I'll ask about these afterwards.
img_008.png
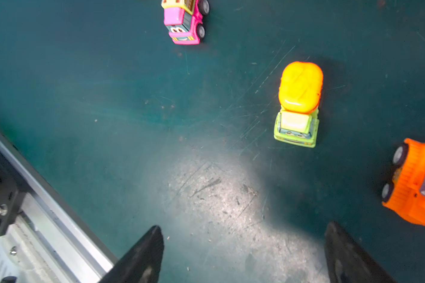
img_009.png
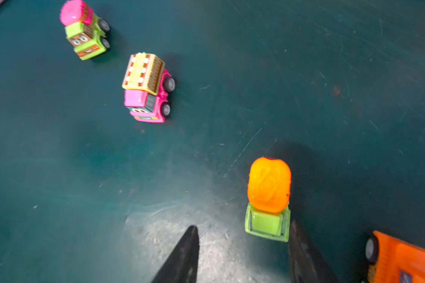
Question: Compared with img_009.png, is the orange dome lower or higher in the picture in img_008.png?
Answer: higher

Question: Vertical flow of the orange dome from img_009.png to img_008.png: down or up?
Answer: up

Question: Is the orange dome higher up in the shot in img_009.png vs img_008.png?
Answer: no

